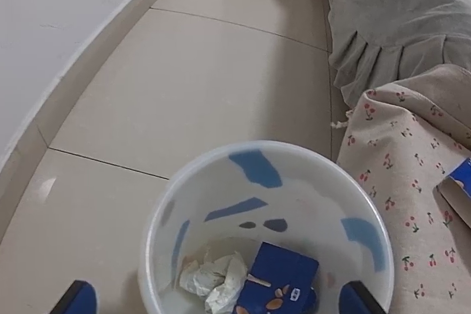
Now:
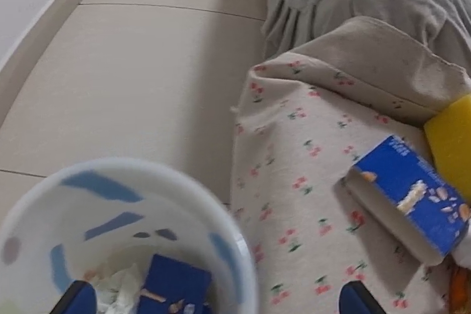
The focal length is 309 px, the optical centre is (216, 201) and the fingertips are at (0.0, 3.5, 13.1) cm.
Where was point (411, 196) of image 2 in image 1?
out of view
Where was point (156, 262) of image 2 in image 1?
[264, 249]
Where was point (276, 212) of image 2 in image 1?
[399, 204]
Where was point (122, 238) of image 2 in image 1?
[228, 226]
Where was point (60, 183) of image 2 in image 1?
[228, 156]
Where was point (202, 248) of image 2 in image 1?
[312, 237]
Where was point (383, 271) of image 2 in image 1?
[465, 257]
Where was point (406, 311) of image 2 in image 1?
out of view
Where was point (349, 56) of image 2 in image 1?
[442, 94]
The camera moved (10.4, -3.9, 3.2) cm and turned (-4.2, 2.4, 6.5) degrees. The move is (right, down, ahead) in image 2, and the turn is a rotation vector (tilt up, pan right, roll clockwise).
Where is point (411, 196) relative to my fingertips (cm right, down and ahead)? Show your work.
Same point in image 1: out of view, so can't triangulate
Depth ~ 17.7 cm
Right of the camera ~ 13.0 cm
Down from the camera ~ -0.3 cm
From the fingertips = (right, down, depth) - fingertips = (13.0, -0.3, 17.7) - (0.0, 3.5, 13.1) = (13.0, -3.8, 4.6) cm
Between the fingers? no
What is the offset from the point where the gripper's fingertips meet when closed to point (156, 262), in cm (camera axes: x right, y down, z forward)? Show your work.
Same point in image 1: (264, 249)
Lens distortion: small
With the camera's turn undone = (264, 249) rotated by (4.2, -2.4, -6.5) degrees = (254, 221)
Parallax in x = 254 - 156 = 98 px
Pixels from centre = 254 - 216 = 38 px
Depth = (focal length * move right - pixels from centre * move ahead) / parallax = (309 * 10.4 - 38 * 3.2) / 98 = (3213.6 - 121.6) / 98 = 3092 / 98 = 31.6 cm
Right of the camera ~ -6.3 cm
Down from the camera ~ 6.4 cm
From the fingertips = (right, down, depth) - fingertips = (-6.3, 6.4, 31.6) - (0.0, 3.5, 13.1) = (-6.3, 2.9, 18.5) cm
Between the fingers? no
